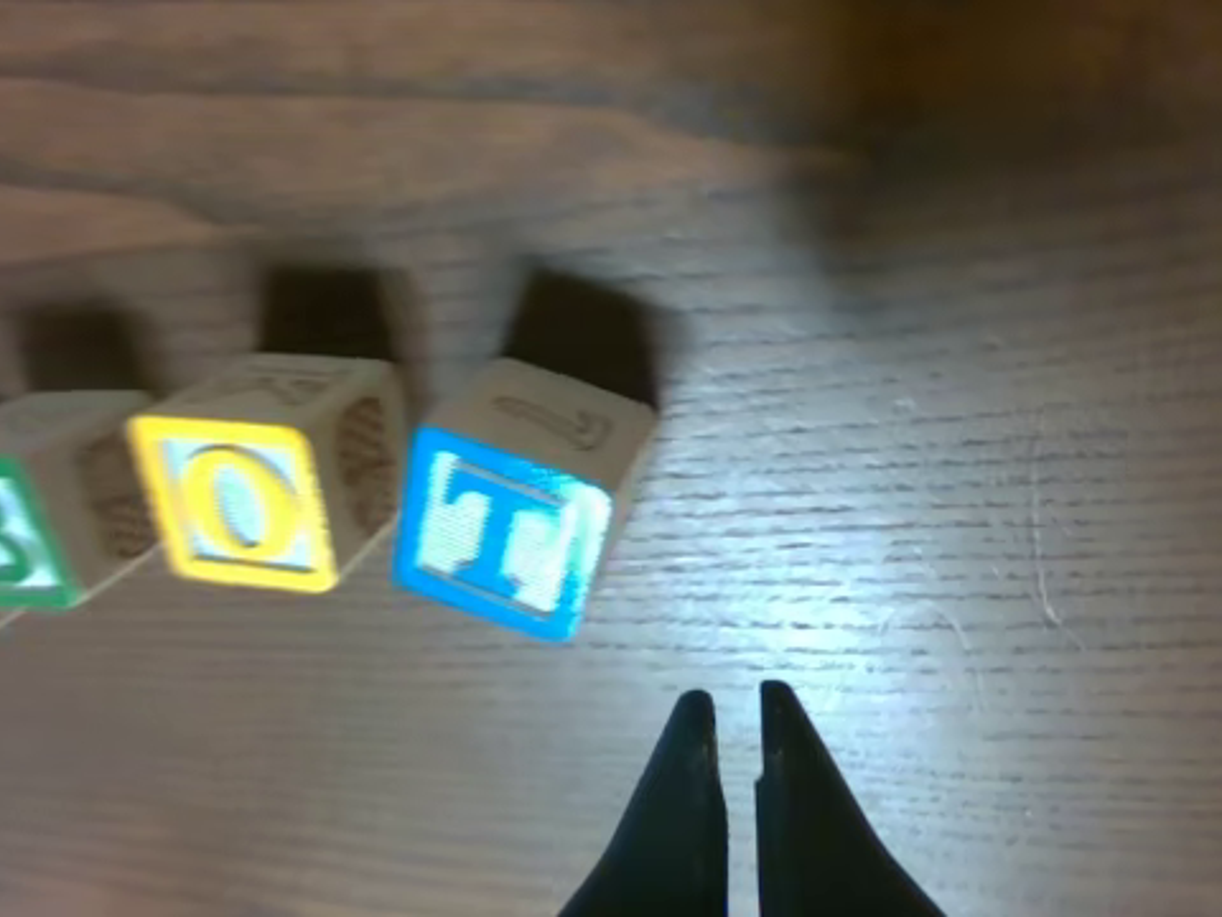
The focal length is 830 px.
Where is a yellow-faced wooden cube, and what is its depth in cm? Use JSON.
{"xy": [268, 449], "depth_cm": 12.5}
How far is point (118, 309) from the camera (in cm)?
15.4
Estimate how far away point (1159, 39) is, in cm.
10.9
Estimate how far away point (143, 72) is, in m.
0.13
